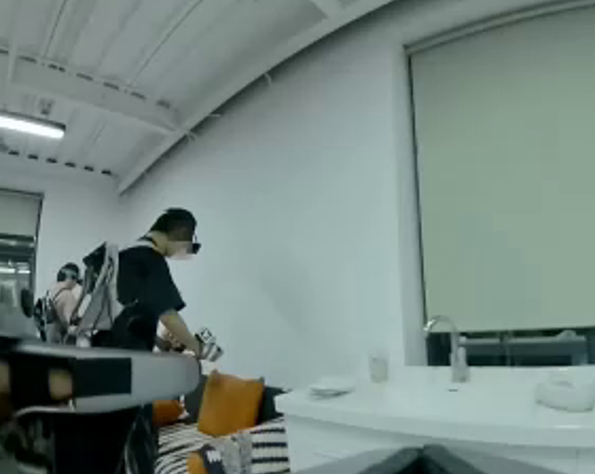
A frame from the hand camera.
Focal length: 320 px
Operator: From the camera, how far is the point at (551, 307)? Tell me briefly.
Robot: Around 0.93 m.
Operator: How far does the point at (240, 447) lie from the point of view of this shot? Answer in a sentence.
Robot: The camera is 1.18 m from the point at (240, 447).
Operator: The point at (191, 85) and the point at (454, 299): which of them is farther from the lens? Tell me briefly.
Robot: The point at (191, 85), I'd say.
